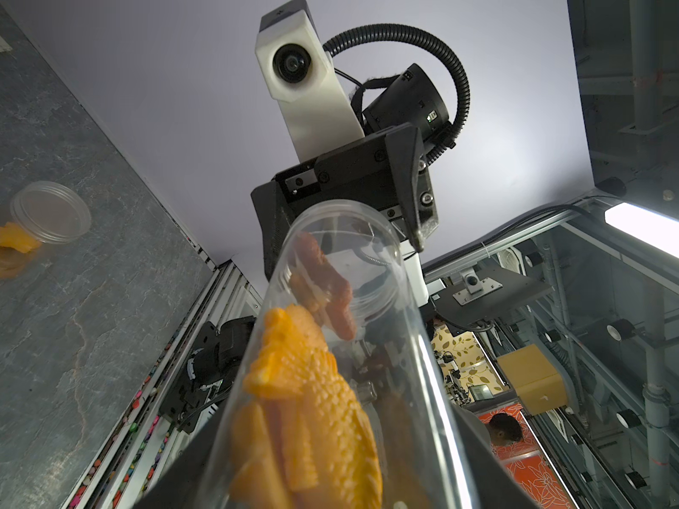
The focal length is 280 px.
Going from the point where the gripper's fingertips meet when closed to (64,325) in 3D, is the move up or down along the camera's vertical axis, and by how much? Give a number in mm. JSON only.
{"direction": "down", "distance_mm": 38}

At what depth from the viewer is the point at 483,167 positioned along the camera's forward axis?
0.690 m

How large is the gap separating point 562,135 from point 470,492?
825 mm

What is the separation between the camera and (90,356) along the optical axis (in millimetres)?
372

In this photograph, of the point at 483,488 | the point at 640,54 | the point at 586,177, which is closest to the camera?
the point at 483,488

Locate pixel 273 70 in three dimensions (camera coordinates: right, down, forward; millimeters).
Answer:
(-32, -85, 138)

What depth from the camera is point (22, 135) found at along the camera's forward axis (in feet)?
1.311

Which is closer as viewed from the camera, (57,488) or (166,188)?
(57,488)

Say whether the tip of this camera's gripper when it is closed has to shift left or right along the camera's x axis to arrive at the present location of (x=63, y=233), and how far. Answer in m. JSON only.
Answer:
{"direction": "left", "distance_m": 0.292}

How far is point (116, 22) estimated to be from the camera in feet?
1.709

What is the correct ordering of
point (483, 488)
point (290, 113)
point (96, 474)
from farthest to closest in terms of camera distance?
point (96, 474) → point (290, 113) → point (483, 488)

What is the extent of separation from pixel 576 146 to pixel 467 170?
24.3 cm

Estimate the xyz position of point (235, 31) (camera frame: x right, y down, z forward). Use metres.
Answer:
(-0.204, -0.409, 0.546)

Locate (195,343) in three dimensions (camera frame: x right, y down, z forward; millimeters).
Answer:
(-281, 162, 544)

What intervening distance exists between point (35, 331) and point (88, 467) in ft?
0.544

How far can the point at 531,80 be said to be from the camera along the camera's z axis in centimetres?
61.4

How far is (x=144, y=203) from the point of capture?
0.573 meters

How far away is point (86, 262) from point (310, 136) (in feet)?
1.468

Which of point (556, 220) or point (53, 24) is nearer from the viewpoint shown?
point (53, 24)

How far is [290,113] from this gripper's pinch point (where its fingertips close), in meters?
0.139

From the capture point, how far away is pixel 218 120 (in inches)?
24.01

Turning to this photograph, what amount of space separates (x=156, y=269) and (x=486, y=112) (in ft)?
2.464

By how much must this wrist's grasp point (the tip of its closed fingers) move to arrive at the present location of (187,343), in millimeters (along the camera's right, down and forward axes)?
(-286, 109, 437)

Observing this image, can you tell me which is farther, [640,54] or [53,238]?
[640,54]

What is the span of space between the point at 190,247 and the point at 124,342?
272 mm

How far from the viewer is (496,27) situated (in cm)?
57.1

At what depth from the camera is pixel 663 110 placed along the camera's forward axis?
1.695 meters
